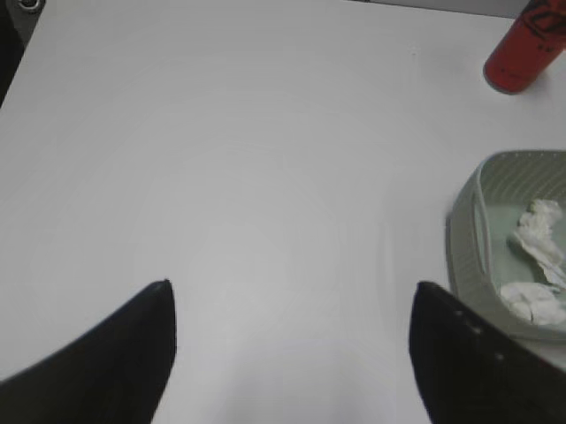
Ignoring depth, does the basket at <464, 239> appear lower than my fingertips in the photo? no
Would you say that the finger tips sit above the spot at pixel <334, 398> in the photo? yes
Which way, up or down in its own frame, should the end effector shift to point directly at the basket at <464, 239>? down
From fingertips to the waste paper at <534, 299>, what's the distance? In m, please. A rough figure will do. 0.36
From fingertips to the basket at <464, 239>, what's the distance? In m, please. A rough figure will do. 0.29
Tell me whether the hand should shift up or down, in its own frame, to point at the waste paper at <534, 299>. down
